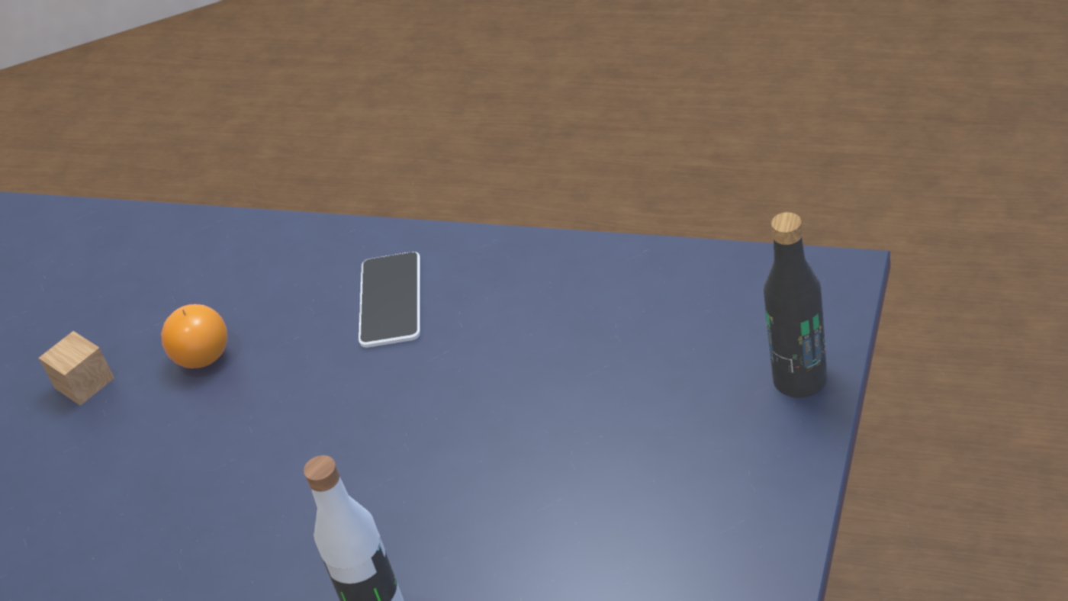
I need the actual distance from the phone at (x=390, y=300) to the bottle at (x=794, y=314), not the on-screen one. Measure in m.
0.54
Can you see whether the bottle at (x=794, y=314) or the phone at (x=390, y=300) is farther from the camera?
phone
What's the camera's distance to the cube at (x=76, y=367) in m?
1.98
Tell me which of the spot at (x=190, y=35) and the spot at (x=55, y=384) is more distant from the lens.
spot at (x=190, y=35)
